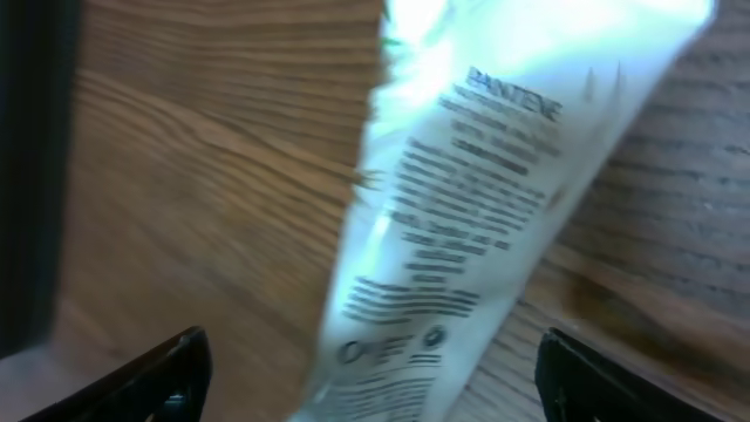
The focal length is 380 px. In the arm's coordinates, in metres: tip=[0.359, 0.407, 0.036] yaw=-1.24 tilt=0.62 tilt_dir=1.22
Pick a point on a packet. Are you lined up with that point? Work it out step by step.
Packet: pixel (522, 76)
Spot straight below the gripper: (370, 348)
Gap right in the picture ≈ 0.033 m
Gap up in the picture ≈ 0.064 m
Picture right, in the arm's axes = (cos(yaw), sin(yaw)) = (cos(-1.24), sin(-1.24)) = (0.325, -0.946)
Picture up, in the arm's axes = (-sin(yaw), cos(yaw)) = (0.946, 0.325)
Move = gap right × picture right + gap up × picture up = 0.033 × (0.325, -0.946) + 0.064 × (0.946, 0.325) = (0.071, -0.010) m
Target = tip + move = (0.359, 0.407) + (0.071, -0.010) = (0.430, 0.397) m
Length of the move = √(0.071² + (-0.010)²) = 0.072 m
Lined up (within 0.02 m)? 0.072 ≥ 0.02, so no
